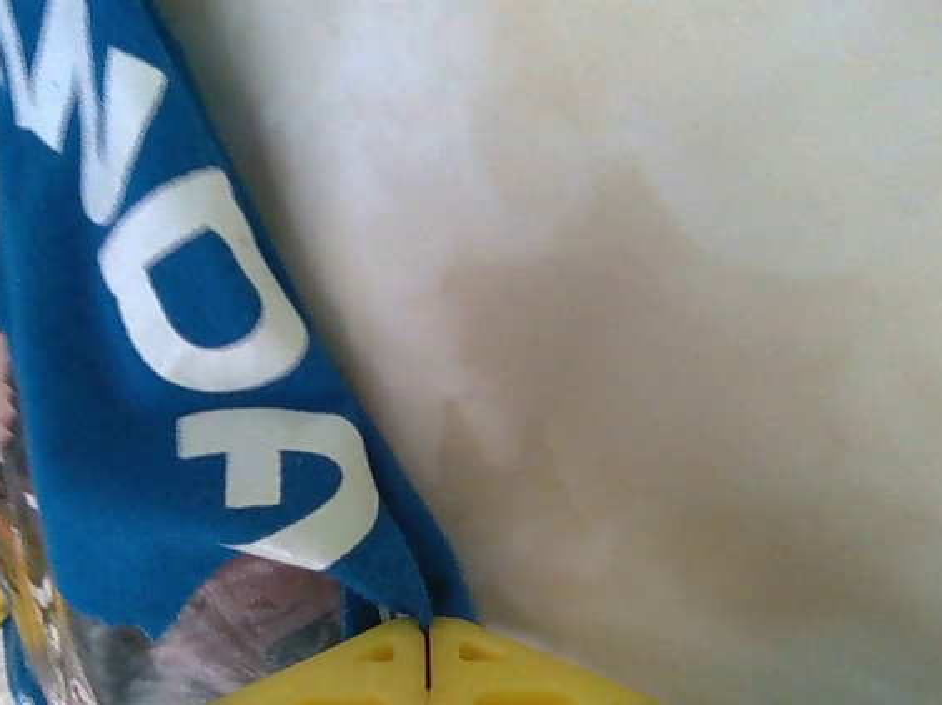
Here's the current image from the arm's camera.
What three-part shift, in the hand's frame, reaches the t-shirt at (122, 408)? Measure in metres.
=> 0.043 m to the left, 0.031 m up and 0.016 m forward in the gripper frame.
